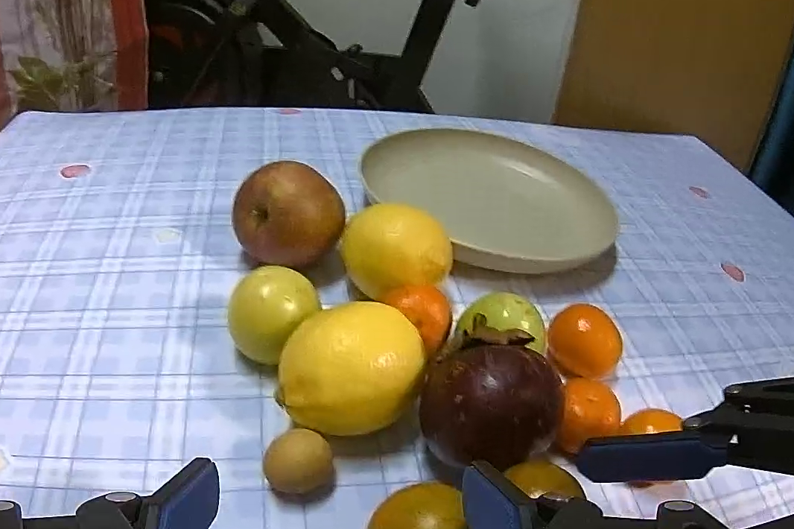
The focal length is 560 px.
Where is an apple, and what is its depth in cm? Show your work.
Location: (289, 216)
Edge pixels: (247, 254), (324, 178)
Apparent size = √((324 - 247)² + (254 - 178)²) = 108 px
True size ≈ 6.3 cm
Distance from the camera = focal length · true size / apparent size = 560 · 6.3 / 108 = 32.7 cm
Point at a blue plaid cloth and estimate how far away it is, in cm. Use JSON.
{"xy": [41, 350], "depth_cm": 26.9}
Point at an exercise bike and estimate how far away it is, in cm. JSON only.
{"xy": [227, 41], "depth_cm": 108.5}
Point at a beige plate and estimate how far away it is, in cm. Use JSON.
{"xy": [512, 209], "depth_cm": 39.6}
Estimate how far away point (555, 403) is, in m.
0.214
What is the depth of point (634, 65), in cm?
62.4
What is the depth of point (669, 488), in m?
0.232
